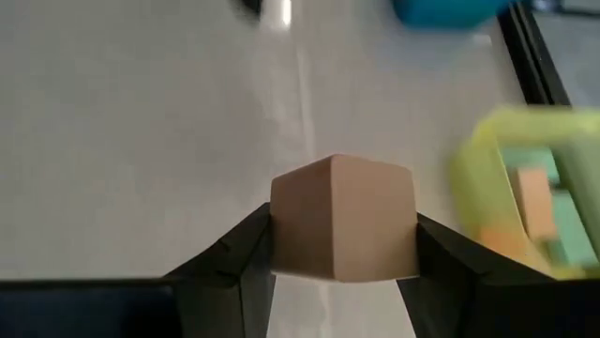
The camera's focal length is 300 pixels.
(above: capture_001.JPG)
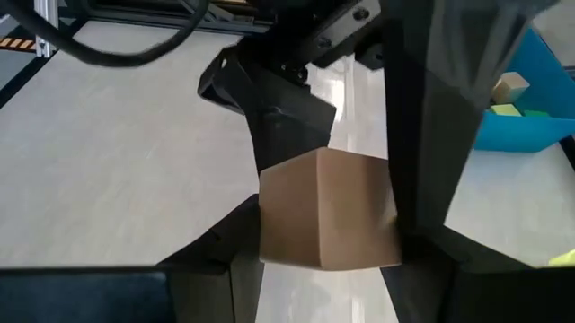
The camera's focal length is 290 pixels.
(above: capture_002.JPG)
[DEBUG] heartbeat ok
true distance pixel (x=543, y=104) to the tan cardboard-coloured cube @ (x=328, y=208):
17 in
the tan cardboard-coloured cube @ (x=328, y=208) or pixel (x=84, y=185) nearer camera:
The tan cardboard-coloured cube @ (x=328, y=208)
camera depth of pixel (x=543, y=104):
14 in
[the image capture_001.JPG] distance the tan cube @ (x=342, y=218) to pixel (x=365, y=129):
9 in
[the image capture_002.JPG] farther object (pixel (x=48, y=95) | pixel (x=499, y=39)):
Pixel (x=48, y=95)
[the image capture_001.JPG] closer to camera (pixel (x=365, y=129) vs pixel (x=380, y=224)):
Pixel (x=380, y=224)
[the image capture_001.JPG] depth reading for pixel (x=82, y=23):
11 in
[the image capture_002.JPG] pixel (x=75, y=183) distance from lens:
12 in
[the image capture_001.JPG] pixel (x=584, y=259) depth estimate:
10 in
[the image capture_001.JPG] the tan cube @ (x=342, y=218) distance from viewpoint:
3 in
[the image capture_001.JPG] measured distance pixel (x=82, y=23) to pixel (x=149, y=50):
3 in
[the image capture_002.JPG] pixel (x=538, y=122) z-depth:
12 in
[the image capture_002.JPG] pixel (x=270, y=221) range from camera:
3 in
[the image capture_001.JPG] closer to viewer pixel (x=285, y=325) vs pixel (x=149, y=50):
Pixel (x=285, y=325)
